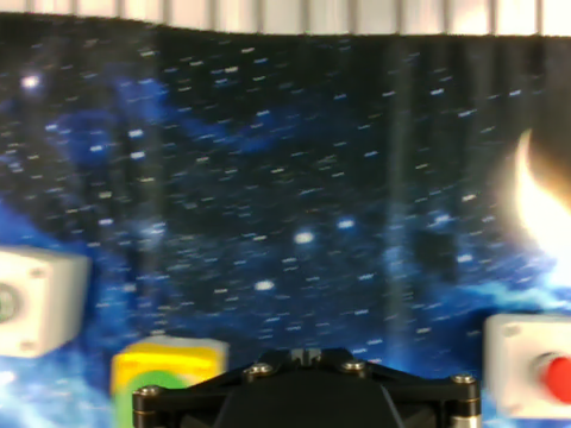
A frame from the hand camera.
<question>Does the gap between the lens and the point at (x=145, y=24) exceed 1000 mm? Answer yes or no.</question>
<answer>no</answer>
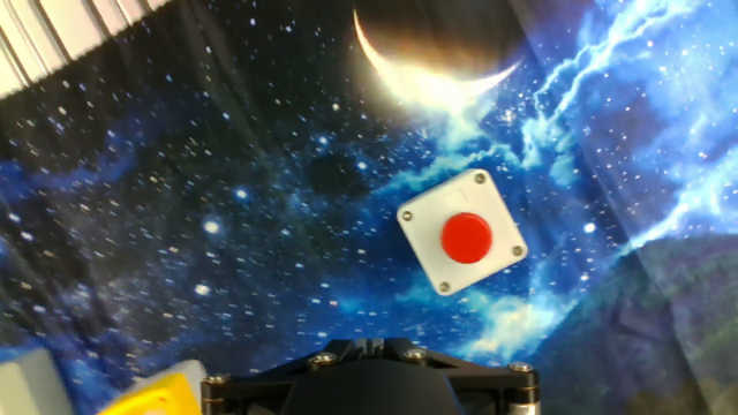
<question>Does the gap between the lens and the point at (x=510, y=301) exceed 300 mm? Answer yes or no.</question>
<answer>yes</answer>
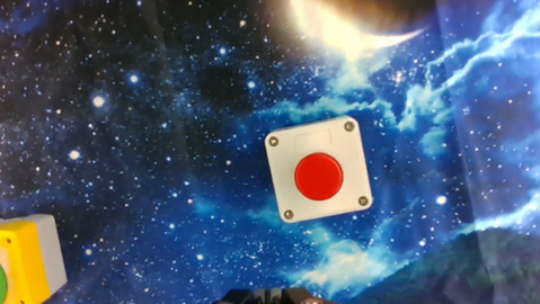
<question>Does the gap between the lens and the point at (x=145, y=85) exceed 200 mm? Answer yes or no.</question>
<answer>yes</answer>
